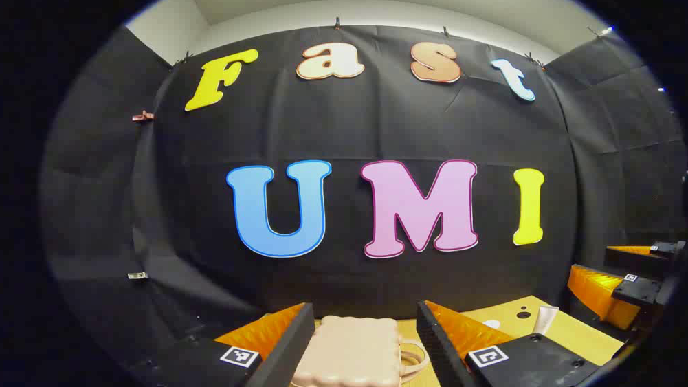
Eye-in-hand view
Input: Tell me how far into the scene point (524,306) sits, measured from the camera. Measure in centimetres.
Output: Around 53.1cm.
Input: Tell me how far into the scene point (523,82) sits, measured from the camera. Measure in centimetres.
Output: Around 68.5cm.
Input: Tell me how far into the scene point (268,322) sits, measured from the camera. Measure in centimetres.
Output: Around 10.6cm.
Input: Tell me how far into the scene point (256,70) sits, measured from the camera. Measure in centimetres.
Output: Around 74.9cm.
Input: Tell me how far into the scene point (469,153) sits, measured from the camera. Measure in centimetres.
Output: Around 65.5cm.
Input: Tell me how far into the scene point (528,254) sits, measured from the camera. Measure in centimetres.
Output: Around 60.2cm.
